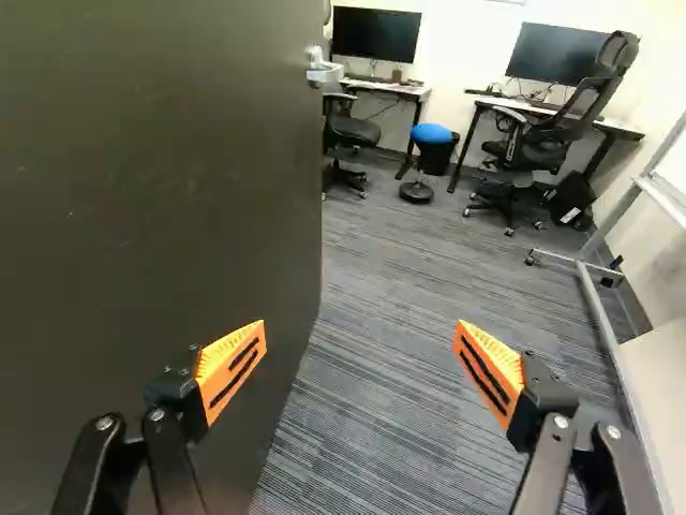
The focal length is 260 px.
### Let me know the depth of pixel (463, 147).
2.583 metres or so.

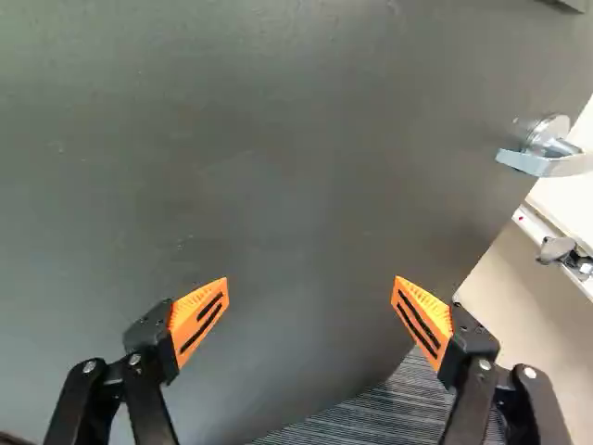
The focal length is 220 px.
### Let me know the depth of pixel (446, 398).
0.931 metres or so.

